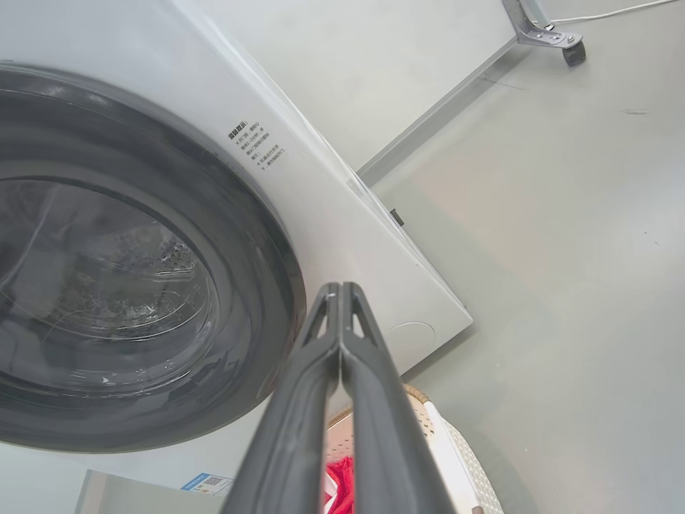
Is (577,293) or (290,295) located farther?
(577,293)

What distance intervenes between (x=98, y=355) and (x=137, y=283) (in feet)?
0.431

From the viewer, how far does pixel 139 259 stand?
16.89 inches

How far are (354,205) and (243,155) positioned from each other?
0.128m

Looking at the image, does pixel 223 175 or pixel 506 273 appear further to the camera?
pixel 506 273

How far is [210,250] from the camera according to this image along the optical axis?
37.9 cm

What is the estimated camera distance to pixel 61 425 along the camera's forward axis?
0.462 meters

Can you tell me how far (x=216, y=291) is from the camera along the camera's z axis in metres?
0.418

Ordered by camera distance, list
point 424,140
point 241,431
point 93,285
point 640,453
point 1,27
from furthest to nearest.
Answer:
point 424,140 > point 241,431 > point 93,285 > point 640,453 > point 1,27

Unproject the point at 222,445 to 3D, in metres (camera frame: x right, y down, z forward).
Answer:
(-0.196, 0.308, 0.565)

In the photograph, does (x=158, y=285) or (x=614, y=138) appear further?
(x=614, y=138)

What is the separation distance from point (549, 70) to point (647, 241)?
1.936 feet

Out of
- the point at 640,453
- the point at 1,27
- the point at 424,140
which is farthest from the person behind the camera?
the point at 424,140

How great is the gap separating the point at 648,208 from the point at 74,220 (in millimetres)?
752

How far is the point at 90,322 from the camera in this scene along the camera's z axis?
1.520 feet

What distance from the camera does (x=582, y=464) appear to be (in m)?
0.384

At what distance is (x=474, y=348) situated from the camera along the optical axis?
0.570 meters

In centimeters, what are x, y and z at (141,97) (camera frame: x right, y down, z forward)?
(-16.7, -13.2, 30.9)

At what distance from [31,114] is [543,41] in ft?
3.329

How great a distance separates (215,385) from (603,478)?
0.480 m

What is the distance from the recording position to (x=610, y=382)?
416mm

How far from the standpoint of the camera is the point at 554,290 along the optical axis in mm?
539

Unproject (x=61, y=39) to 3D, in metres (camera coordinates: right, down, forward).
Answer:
(-0.213, -0.165, 0.281)
